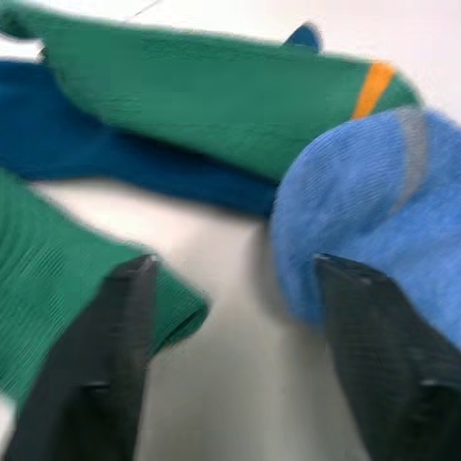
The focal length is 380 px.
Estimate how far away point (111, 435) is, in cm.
6.1
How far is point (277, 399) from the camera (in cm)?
10.0
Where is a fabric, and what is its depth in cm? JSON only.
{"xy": [244, 103], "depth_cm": 12.0}
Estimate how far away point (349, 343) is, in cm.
7.6
